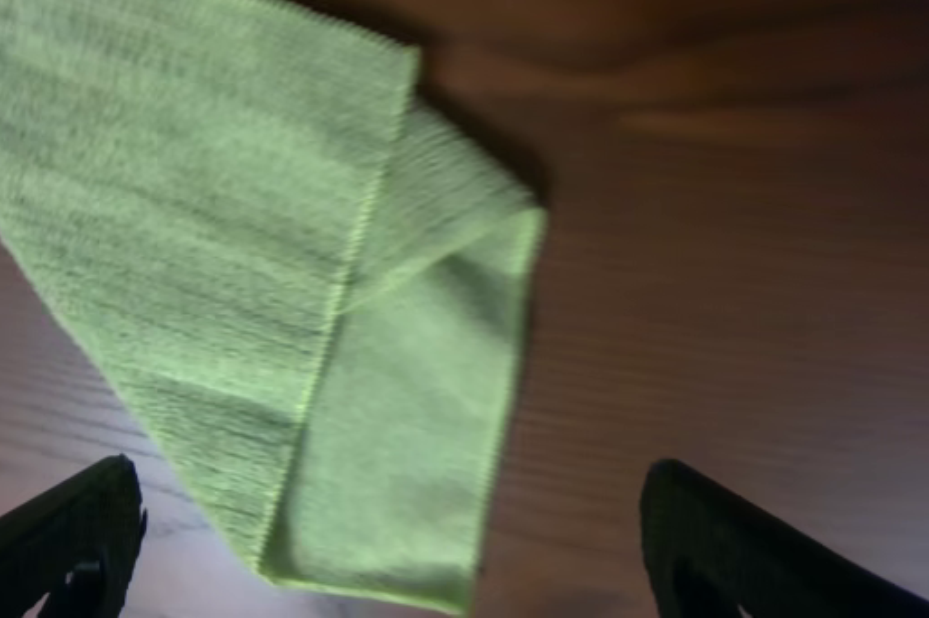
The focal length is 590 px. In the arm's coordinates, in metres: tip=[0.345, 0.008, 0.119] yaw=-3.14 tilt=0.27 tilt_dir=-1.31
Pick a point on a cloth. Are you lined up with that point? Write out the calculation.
Cloth: at (270, 239)
Going straight down, the gripper lands at: (409, 325)
Offset right in the image ≈ -0.053 m
Offset up in the image ≈ 0.032 m
Image right, in the arm's axes = (cos(yaw), sin(yaw)) = (cos(-3.14), sin(-3.14)) = (-1.000, -0.002)
Image up, in the arm's axes = (-sin(yaw), cos(yaw)) = (0.002, -1.000)
Move = offset right × image right + offset up × image up = -0.053 × (-1.000, -0.002) + 0.032 × (0.002, -1.000) = (0.053, -0.032) m
Goal = tip + move = (0.345, 0.008) + (0.053, -0.032) = (0.398, -0.024) m
Length of the move = √(0.053² + (-0.032)²) = 0.062 m
Lined up (within 0.02 m)? 0.062 ≥ 0.02, so no
